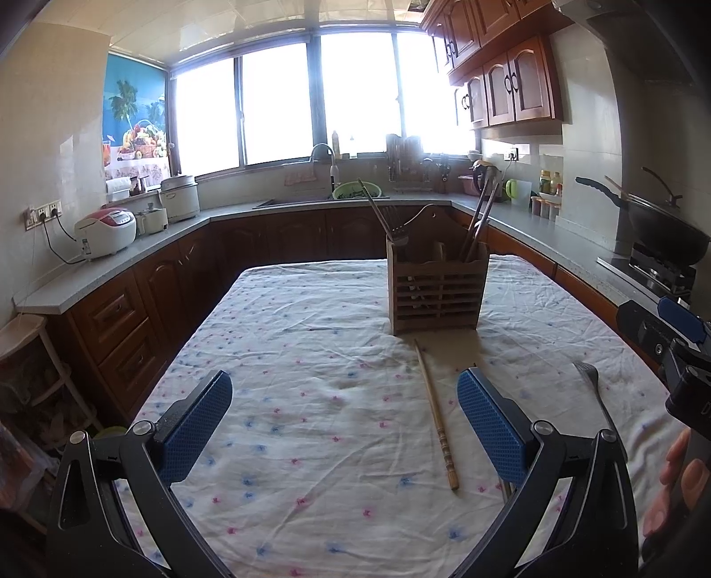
Prompt: how far away is the point at (334, 114) from the point at (338, 459)
Measure in centimetres. Leave out the unit.
Response: 226

Prompt: Find the distance between the point at (409, 408) and the camera. Measure in centimetres. Leave out the unit.
Response: 28

Prompt: Please give distance of the point at (261, 99) from the point at (409, 408). Measure in centimetres. Leave out the unit.
Response: 241

Prompt: What is the distance between the camera and the point at (158, 102), in centimetres? Leave out the unit.
Response: 152

